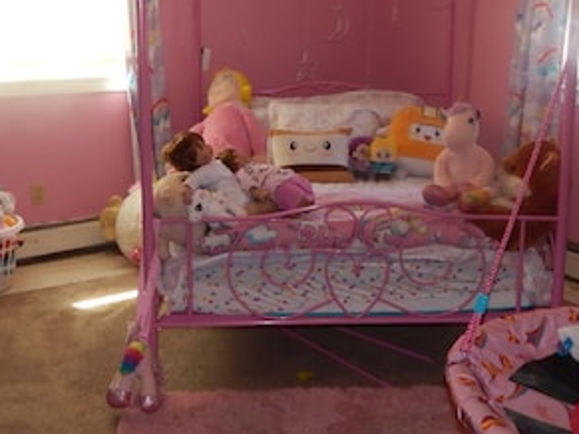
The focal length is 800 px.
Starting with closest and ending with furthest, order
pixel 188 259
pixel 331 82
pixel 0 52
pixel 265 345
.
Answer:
pixel 188 259
pixel 265 345
pixel 0 52
pixel 331 82

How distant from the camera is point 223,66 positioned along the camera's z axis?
481 cm

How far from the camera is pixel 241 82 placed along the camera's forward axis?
14.6 feet

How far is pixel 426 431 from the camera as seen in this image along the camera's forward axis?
2823 mm

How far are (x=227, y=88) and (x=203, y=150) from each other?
1272 millimetres

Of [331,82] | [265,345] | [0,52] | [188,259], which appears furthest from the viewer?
[331,82]

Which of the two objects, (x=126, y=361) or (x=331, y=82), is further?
(x=331, y=82)

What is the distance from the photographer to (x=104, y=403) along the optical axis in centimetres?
305

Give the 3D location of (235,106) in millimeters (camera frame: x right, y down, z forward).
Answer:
(-282, -586, 4192)

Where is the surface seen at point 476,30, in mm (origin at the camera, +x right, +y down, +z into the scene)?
(1091, -1086, 4562)

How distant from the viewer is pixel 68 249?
4584 millimetres

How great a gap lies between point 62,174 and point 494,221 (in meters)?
2.55

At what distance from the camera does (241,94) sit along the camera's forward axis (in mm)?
4400

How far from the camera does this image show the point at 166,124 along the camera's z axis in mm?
4499

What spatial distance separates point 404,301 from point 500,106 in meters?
2.01

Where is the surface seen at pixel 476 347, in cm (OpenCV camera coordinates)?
(49, 34, 213)

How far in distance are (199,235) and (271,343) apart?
77 cm

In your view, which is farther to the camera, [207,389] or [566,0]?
[566,0]

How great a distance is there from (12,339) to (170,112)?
168 cm

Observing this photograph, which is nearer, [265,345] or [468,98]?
[265,345]

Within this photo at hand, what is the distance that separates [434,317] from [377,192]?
0.92 metres

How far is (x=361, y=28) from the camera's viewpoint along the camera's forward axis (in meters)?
5.19

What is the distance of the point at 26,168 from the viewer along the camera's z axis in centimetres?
439
